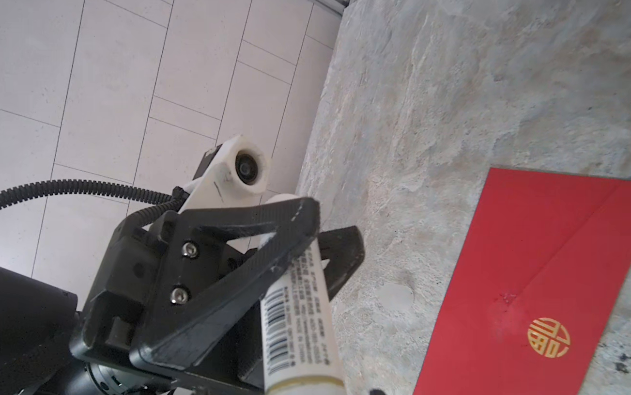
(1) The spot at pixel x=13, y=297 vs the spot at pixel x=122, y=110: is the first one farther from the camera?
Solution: No.
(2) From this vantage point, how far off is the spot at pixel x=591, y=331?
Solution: Maybe 230 millimeters.
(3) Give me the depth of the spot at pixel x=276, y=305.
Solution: Roughly 108 millimeters from the viewpoint.
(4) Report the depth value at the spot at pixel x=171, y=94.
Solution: Looks like 604 millimeters.
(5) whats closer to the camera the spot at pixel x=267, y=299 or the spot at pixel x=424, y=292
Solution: The spot at pixel x=267, y=299 is the nearer one.
